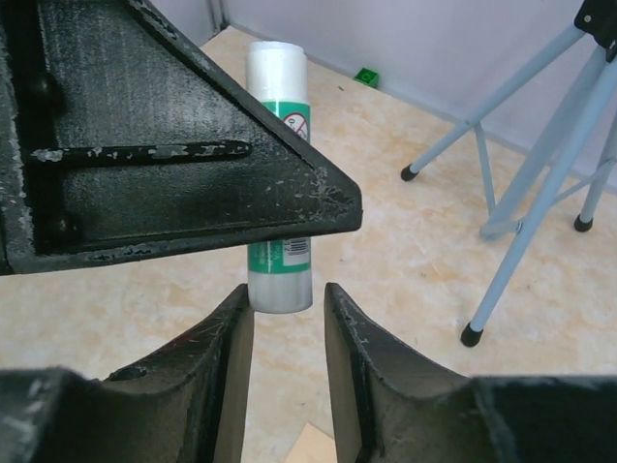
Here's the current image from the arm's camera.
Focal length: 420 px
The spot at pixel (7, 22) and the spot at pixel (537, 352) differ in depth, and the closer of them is the spot at pixel (7, 22).
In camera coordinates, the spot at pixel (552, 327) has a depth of 47.9 centimetres.
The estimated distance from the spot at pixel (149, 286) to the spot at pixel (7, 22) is 45.9 centimetres.
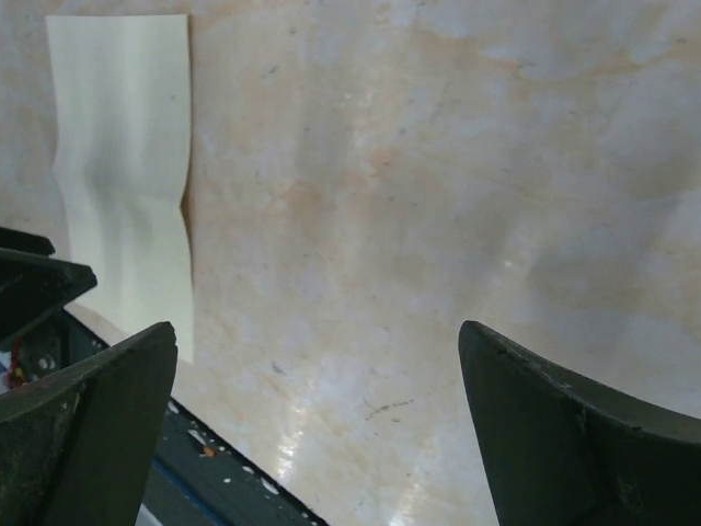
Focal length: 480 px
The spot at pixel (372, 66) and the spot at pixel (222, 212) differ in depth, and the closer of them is the spot at pixel (372, 66).
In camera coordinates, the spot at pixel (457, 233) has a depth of 19.4 centimetres.
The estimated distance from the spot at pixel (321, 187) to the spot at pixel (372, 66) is 5.8 centimetres.
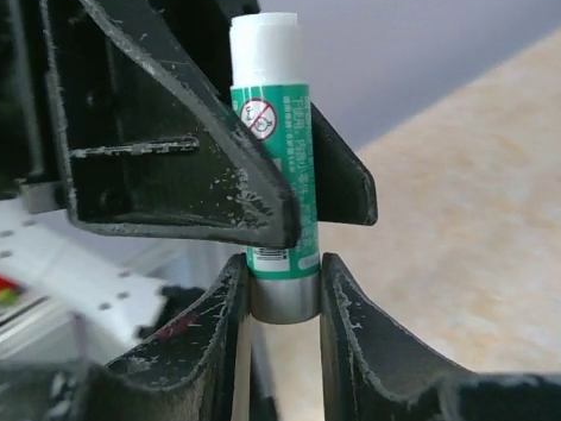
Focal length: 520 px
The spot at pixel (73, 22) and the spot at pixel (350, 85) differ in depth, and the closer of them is the spot at pixel (73, 22).
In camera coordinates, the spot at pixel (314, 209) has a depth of 12.8 centimetres.
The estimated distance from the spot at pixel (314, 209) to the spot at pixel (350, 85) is 66.5 centimetres.
